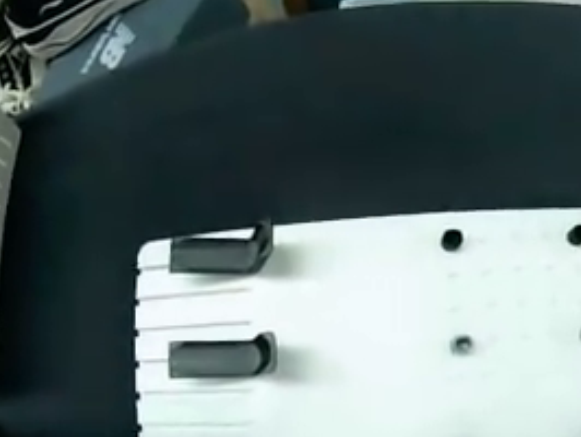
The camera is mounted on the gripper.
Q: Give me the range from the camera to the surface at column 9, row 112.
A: Approx. 66.0 centimeters.
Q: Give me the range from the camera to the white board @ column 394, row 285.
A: Approx. 25.6 centimeters.
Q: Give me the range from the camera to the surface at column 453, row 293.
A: Approx. 24.7 centimeters.
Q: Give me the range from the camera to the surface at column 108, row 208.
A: Approx. 33.2 centimeters.
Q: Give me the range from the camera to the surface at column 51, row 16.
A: Approx. 53.8 centimeters.
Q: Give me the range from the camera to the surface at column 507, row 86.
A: Approx. 29.7 centimeters.
